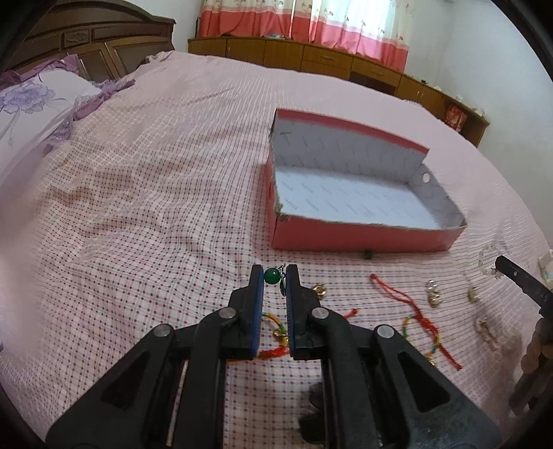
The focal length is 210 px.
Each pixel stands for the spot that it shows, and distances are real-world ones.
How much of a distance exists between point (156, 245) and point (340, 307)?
0.17m

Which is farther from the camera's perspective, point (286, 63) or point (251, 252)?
point (286, 63)

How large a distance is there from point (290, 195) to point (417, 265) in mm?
168

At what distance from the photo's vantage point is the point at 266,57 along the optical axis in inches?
65.46

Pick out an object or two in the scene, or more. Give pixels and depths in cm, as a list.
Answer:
- green bead (271, 275): 11.6 cm

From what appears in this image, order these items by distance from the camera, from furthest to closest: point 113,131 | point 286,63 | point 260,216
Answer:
1. point 286,63
2. point 113,131
3. point 260,216

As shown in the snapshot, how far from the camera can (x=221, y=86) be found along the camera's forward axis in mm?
550

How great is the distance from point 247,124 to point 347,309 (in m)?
0.32

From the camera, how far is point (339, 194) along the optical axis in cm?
26.0

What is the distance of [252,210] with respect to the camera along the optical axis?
0.22 meters

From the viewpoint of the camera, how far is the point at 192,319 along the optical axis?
0.13 metres

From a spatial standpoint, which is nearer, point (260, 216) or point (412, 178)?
point (260, 216)

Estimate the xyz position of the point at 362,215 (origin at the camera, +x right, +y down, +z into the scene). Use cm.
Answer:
(10.7, -0.8, 24.0)

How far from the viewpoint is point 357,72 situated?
166.2cm

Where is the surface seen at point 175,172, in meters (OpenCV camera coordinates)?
(-0.121, -0.061, 0.236)

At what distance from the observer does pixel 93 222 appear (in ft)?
0.56

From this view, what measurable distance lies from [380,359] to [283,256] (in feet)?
0.44

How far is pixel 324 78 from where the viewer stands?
868mm
